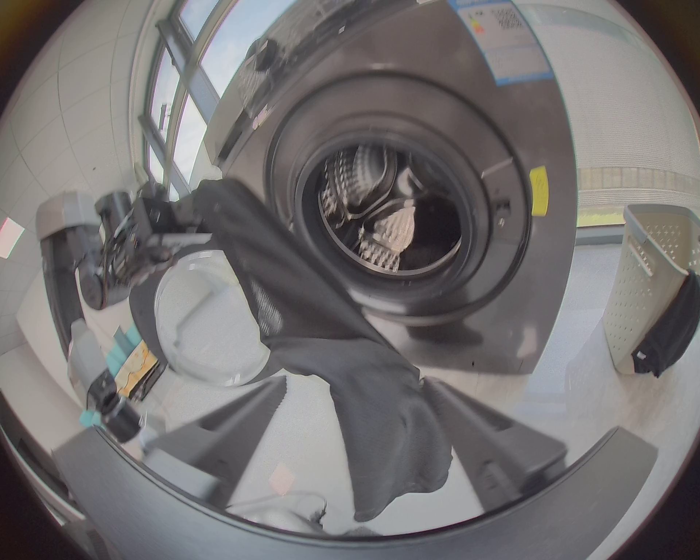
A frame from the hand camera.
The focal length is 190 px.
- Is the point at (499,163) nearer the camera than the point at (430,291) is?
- Yes.
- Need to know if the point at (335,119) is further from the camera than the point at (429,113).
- Yes.
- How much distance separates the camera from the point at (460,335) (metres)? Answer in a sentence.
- The distance between the lens and the point at (460,335) is 0.363m.
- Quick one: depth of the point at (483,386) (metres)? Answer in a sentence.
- Along the camera's viewing axis, the point at (483,386) is 0.393m out.
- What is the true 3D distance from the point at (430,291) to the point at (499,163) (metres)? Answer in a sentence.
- The actual distance between the point at (430,291) and the point at (499,163) is close to 0.231m.
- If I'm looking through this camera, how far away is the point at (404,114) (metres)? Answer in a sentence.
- The point at (404,114) is at a depth of 0.166m.
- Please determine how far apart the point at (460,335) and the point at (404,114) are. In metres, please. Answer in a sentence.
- A string stretched from the point at (460,335) to the point at (404,114) would measure 0.405m.
